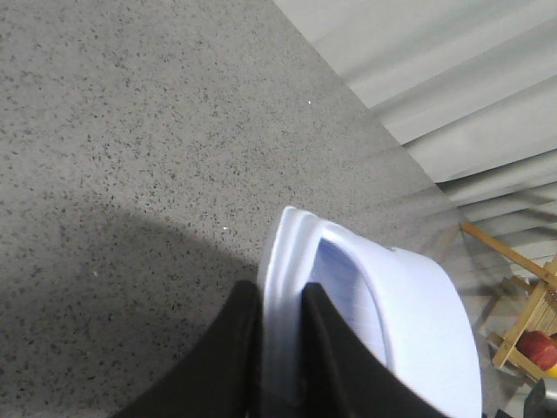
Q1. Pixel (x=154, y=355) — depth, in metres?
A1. Somewhere near 0.246 metres.

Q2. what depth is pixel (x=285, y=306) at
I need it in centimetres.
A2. 10.1 centimetres, roughly.

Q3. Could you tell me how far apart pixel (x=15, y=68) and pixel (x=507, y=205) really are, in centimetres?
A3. roughly 106.5 centimetres

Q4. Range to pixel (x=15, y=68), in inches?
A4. Depth: 9.1 inches.

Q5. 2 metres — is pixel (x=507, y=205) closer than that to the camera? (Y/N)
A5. Y

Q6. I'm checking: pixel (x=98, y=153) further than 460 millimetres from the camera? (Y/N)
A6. N

